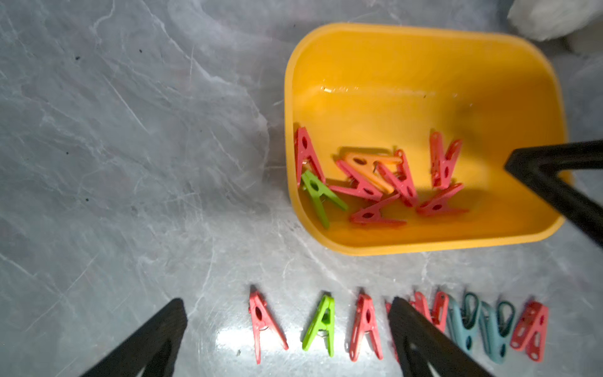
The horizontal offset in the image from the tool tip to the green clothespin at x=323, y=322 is 3.0 centimeters to the right.
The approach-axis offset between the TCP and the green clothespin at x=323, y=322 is 6.3 centimeters.
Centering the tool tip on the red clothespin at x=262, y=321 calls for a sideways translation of 2.6 centimeters to the left.
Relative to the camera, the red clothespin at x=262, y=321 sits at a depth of 19.0 centimeters.
